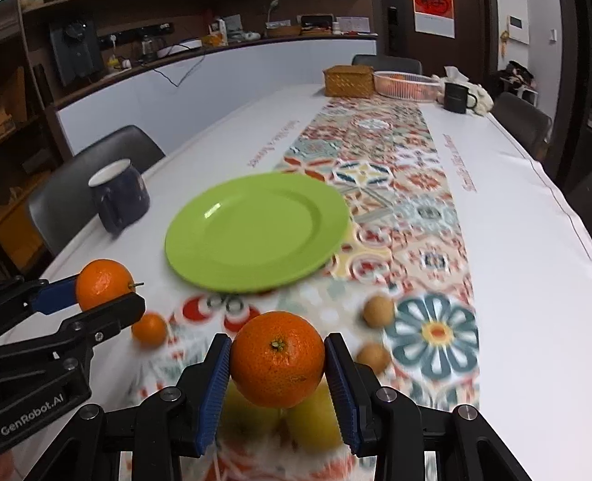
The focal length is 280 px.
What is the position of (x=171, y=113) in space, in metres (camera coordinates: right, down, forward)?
(-0.582, -0.620, 1.167)

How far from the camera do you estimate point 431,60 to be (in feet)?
5.888

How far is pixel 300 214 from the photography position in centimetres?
35.0

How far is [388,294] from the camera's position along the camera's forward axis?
25.4 centimetres

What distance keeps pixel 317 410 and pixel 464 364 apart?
13.7 centimetres

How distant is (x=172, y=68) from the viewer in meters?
1.089

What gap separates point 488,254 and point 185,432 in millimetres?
345

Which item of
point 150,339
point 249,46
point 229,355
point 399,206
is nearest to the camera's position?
point 229,355

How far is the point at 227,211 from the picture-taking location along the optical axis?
1.222 feet

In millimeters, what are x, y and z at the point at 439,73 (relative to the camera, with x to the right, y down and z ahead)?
(1204, -1411, 1845)

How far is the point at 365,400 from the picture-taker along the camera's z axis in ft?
0.227

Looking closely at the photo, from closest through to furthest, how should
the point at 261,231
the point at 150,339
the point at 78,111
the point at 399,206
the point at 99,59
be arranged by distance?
the point at 150,339, the point at 261,231, the point at 399,206, the point at 78,111, the point at 99,59

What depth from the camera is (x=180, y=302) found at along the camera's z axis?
10.49 inches

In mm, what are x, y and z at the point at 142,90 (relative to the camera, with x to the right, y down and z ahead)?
(-643, -666, 972)

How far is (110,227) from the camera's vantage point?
1.133 ft

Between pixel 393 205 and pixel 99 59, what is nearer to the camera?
pixel 393 205

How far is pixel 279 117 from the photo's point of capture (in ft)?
2.375

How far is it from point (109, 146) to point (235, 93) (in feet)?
4.432

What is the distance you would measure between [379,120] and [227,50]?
1.357 m

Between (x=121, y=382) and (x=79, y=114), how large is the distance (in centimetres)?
99.6

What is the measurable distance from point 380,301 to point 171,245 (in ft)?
0.771

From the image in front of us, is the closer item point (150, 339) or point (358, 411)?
point (358, 411)

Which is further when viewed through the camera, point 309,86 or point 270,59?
point 270,59
